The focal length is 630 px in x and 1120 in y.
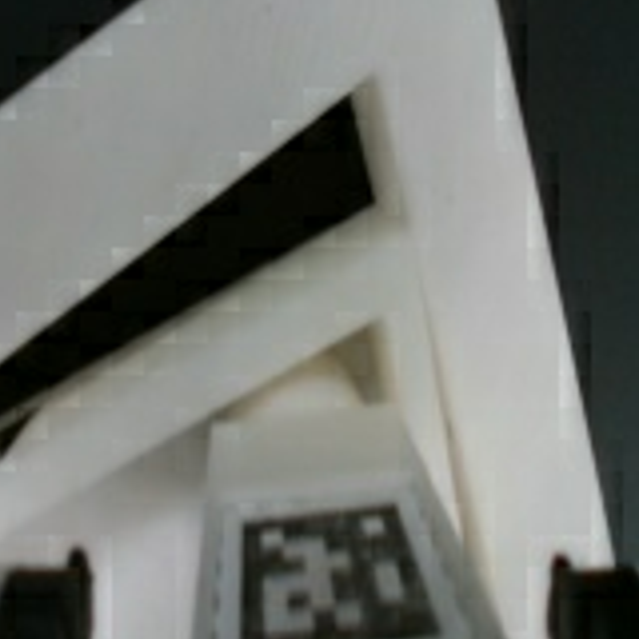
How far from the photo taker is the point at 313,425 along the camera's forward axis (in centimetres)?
9.7

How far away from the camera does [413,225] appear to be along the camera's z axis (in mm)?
102

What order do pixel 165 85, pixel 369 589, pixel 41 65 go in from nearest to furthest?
pixel 369 589, pixel 165 85, pixel 41 65

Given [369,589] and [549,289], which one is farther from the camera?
[549,289]

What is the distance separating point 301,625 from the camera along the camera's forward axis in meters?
0.063

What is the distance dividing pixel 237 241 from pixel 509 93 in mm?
54

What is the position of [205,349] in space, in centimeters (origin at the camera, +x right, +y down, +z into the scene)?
(-1.8, 0.3, 10.1)

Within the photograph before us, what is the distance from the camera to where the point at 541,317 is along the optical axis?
0.345 ft

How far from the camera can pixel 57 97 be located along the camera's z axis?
0.305 feet

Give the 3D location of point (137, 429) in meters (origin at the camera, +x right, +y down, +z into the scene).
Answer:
(-0.030, 0.010, 0.102)

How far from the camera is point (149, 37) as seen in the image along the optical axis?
93 mm

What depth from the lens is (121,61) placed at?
0.093 meters

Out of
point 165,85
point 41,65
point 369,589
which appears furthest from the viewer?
point 41,65

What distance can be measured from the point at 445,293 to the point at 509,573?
0.096ft

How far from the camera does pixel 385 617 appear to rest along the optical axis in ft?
0.209

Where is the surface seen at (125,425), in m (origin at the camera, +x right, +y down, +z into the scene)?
(-0.032, 0.010, 0.102)

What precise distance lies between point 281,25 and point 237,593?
0.050 m

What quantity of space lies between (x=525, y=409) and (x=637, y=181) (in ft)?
0.165

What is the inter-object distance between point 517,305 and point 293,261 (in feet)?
0.131

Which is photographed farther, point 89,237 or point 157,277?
point 157,277

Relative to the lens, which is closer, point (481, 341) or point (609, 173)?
point (481, 341)

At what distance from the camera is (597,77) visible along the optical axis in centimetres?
13.3

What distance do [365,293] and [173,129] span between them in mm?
34
